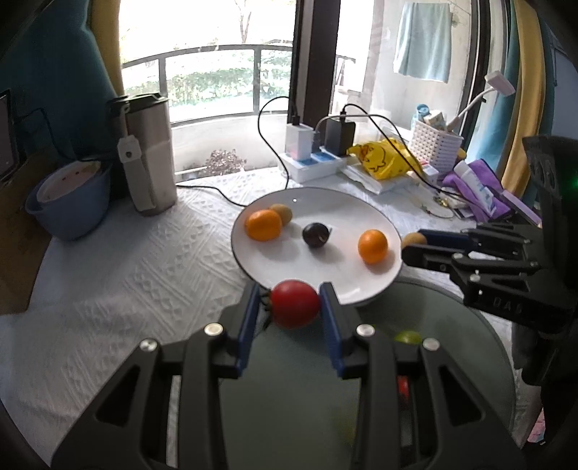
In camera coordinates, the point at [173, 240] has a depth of 0.24m.
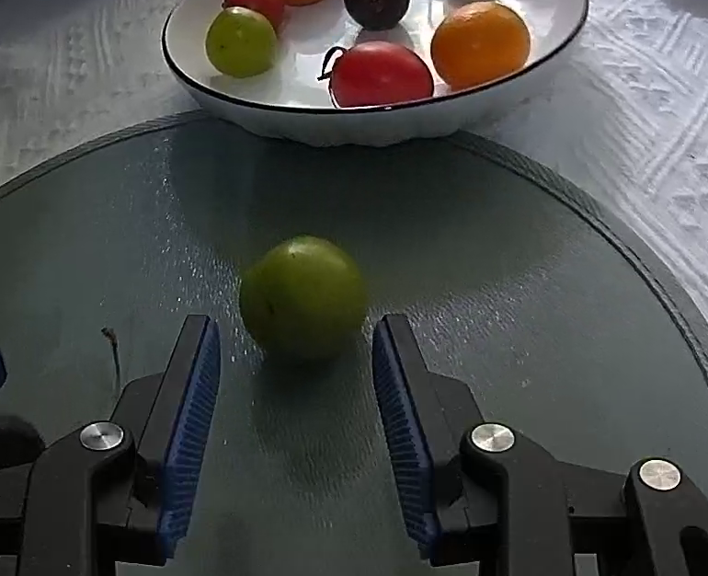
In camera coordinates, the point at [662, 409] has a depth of 0.13m.
